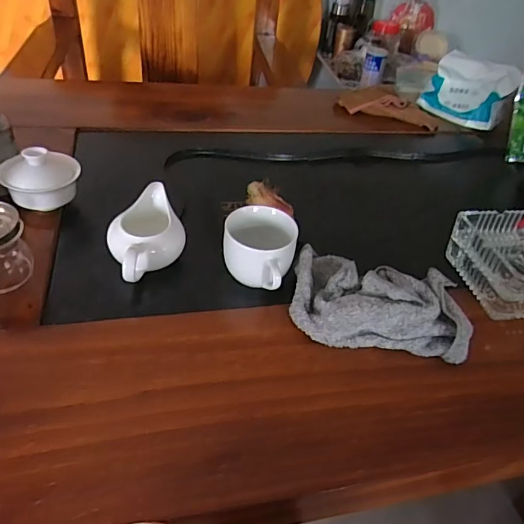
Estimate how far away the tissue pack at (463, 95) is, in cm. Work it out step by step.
Endpoints: (490, 61), (453, 123)
Physical span ≈ 14.2 cm
Span in pixels = √((490 - 453)² + (123 - 61)²) = 72 px
Focal length ≈ 450 px
Distance = focal length · physical span / span in pixels = 450 · 14.2 / 72 = 88.8 cm
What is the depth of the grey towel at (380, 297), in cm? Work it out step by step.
Endpoints: (293, 295), (473, 328)
Physical span ≈ 18.9 cm
Span in pixels = √((473 - 293)² + (328 - 295)²) = 183 px
Distance = focal length · physical span / span in pixels = 450 · 18.9 / 183 = 46.5 cm
